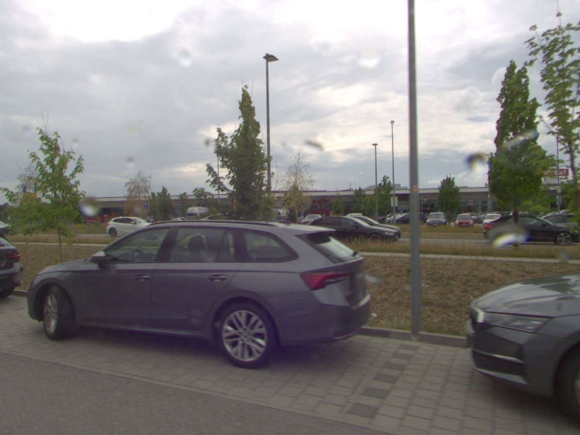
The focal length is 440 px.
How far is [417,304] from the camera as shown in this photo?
12.0 meters

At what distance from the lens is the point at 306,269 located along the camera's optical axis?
4.29 meters

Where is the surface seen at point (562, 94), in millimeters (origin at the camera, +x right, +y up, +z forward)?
(5108, 2241, 8875)

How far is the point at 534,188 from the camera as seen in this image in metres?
16.5

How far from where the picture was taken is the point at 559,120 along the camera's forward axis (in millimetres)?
8930

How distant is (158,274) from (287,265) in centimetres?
146

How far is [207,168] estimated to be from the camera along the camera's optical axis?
11020 mm

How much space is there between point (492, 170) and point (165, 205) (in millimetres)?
41621

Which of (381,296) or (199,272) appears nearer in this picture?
(199,272)

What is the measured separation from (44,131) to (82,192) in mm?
2256

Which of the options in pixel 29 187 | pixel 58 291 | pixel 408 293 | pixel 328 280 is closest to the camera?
pixel 328 280

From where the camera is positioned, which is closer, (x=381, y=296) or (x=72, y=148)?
(x=381, y=296)

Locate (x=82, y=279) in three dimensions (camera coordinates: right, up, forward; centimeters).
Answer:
(-253, -73, 507)

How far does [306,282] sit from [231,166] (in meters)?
7.63

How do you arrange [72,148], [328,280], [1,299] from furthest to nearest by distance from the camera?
[72,148] > [1,299] > [328,280]

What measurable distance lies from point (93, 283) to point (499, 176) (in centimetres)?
1568

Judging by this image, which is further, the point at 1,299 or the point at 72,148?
the point at 72,148

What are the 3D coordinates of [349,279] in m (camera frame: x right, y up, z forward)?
(0.60, -0.61, 4.57)

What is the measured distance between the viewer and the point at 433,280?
12.7 meters

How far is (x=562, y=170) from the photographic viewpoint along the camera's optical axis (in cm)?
903

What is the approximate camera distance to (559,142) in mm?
9186

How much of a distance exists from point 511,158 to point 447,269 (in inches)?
282

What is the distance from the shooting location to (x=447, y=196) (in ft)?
139
